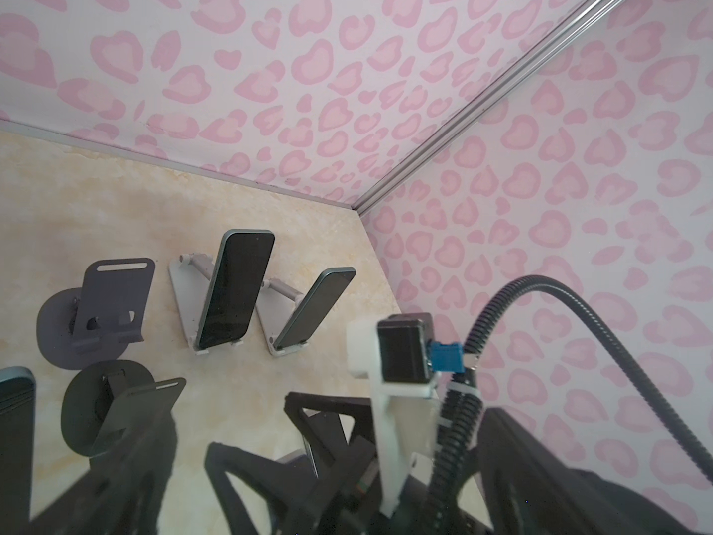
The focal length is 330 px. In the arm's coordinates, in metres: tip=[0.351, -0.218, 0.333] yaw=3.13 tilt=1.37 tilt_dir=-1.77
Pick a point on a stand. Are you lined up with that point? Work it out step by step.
Stand: pixel (91, 318)
Spot straight below the gripper: below the image
Offset right in the image ≈ -0.055 m
Offset up in the image ≈ 0.143 m
Image right, in the arm's axes = (cos(yaw), sin(yaw)) = (cos(3.13), sin(3.13)) = (-1.000, 0.012)
Image up, in the arm's axes = (-sin(yaw), cos(yaw)) = (-0.012, -1.000)
Move = offset right · image right + offset up · image up = -0.055 · (-1.000, 0.012) + 0.143 · (-0.012, -1.000) = (0.053, -0.144) m
New position = tip + move = (0.351, -0.218) + (0.053, -0.144) = (0.404, -0.362) m
Length of the move = √(0.053² + (-0.144)²) = 0.153 m
Lined up (within 0.02 m)? 0.153 ≥ 0.02, so no
